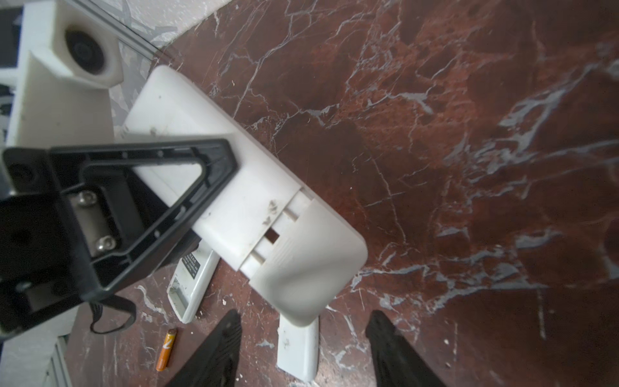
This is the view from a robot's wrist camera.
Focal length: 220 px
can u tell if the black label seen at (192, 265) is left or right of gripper The black label seen at (192, 265) lies to the gripper's left.
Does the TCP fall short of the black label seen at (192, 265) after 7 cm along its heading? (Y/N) Y
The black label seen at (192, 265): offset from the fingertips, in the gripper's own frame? The TCP reaches the black label seen at (192, 265) after a tool-frame translation of 12.2 cm left, 9.2 cm down and 12.9 cm forward.
